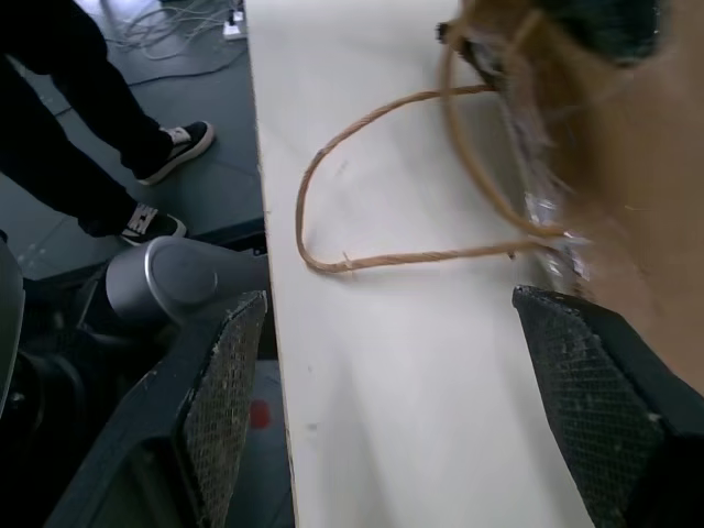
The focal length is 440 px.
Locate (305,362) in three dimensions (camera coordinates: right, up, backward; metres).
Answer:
(-0.017, -0.042, -0.184)

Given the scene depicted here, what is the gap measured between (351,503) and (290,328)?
0.242 feet

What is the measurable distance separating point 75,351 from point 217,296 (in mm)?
112

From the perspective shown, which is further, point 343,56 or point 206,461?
point 343,56

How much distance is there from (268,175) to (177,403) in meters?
0.19

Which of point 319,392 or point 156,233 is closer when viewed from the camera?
point 319,392

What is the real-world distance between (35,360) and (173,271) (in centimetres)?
11.4

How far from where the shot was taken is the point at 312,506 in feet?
0.52

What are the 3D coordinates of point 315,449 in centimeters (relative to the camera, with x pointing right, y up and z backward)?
(-1.2, -7.2, -16.7)

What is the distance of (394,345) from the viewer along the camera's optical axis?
0.18 metres

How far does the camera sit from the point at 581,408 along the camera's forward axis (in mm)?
73

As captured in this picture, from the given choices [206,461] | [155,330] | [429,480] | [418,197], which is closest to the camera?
[206,461]

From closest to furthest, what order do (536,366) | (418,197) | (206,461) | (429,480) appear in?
(206,461) → (536,366) → (429,480) → (418,197)

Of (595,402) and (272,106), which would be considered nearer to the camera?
(595,402)

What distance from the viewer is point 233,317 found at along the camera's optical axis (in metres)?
0.08

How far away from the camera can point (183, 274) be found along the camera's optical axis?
1.140 ft

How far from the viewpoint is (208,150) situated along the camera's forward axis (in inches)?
49.40

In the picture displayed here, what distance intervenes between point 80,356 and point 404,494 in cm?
22.8

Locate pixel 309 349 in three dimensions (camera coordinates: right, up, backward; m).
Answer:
(-0.016, -0.037, -0.186)

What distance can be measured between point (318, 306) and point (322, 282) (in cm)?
1.2

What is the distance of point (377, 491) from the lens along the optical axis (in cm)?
15.6

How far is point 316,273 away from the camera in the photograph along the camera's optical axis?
20.3 centimetres

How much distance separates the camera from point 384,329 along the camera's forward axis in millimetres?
185
